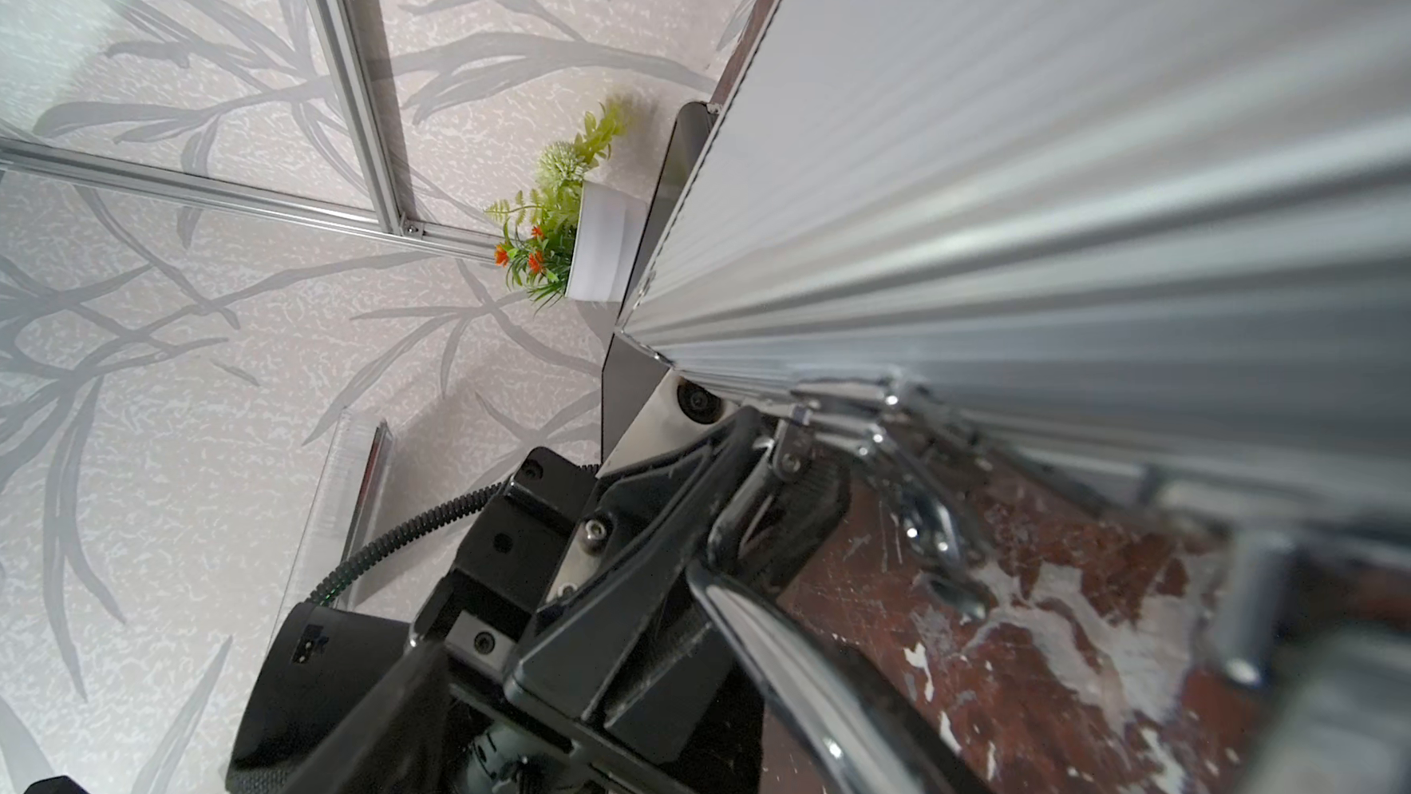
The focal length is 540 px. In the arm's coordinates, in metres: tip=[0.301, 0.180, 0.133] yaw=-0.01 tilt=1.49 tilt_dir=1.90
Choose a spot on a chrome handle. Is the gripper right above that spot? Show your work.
Chrome handle: pixel (775, 625)
Going straight down, the gripper lands at: (1202, 719)
Error right in the picture ≈ 0.015 m (measured parallel to the ground, though from here the point appears left of the landing spot)
Error up in the picture ≈ 0.003 m
Picture right, in the arm's axes = (cos(yaw), sin(yaw)) = (cos(-0.01), sin(-0.01)) = (1.000, -0.010)
Picture up, in the arm's axes = (-sin(yaw), cos(yaw)) = (0.010, 1.000)
Move = error right × picture right + error up × picture up = 0.015 × (1.000, -0.010) + 0.003 × (0.010, 1.000) = (0.015, 0.003) m
Goal = tip + move = (0.301, 0.180) + (0.015, 0.003) = (0.316, 0.183) m
Length of the move = √(0.015² + 0.003²) = 0.015 m
Lined up (within 0.02 m)? 0.015 < 0.02, so yes
